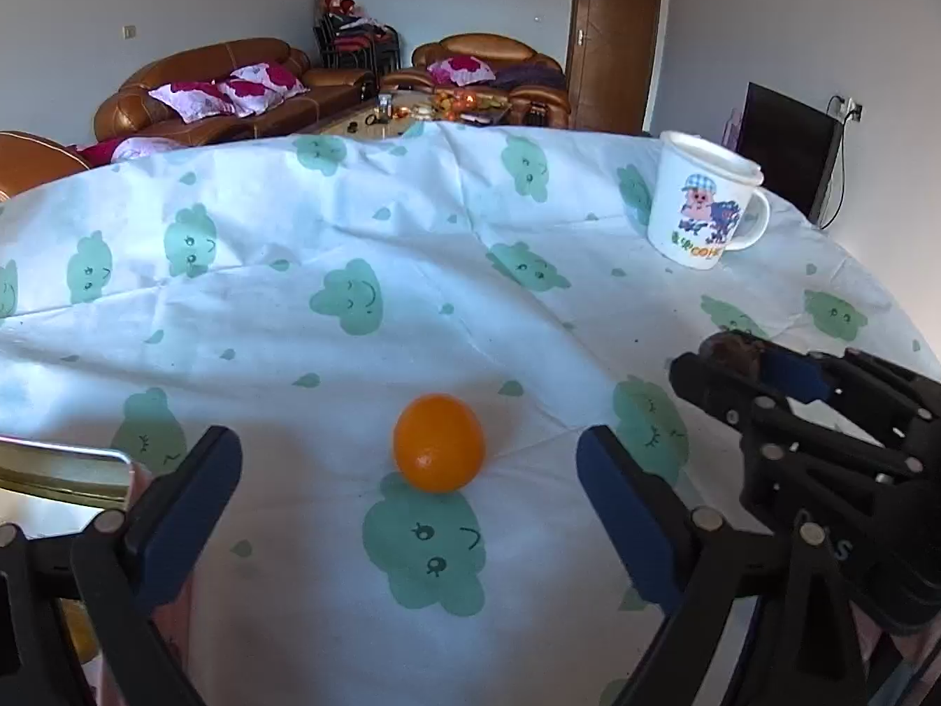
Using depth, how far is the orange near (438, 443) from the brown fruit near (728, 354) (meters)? 0.119 meters
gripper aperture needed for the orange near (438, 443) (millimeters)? 35 millimeters
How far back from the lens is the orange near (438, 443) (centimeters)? 15.0 centimeters
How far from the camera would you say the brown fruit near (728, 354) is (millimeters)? 131 millimeters
